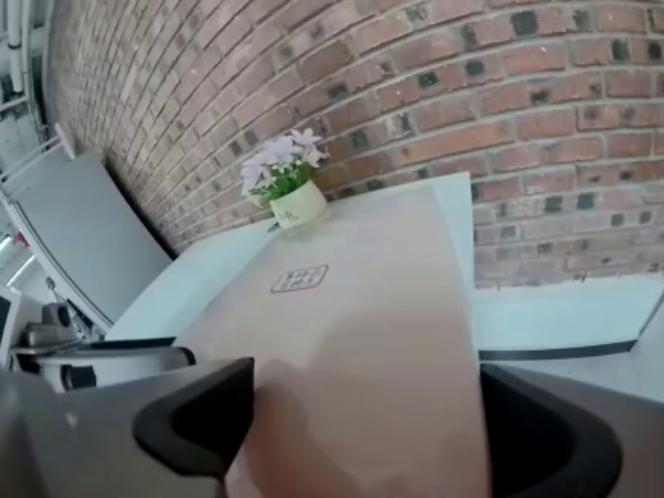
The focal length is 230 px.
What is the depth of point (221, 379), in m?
0.061
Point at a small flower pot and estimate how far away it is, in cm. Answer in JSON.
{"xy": [302, 206], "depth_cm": 48.4}
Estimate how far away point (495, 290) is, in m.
0.600
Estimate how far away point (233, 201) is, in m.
0.711
